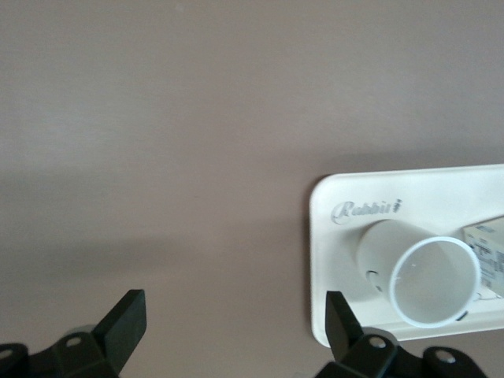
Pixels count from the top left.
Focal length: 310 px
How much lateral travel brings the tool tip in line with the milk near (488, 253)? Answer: right: 0.28 m
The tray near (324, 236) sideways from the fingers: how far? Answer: right: 0.09 m
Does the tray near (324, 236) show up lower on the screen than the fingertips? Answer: no
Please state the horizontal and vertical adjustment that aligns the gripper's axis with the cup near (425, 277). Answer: right: 0.21 m and down: 0.06 m
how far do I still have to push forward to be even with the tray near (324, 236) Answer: 0.20 m
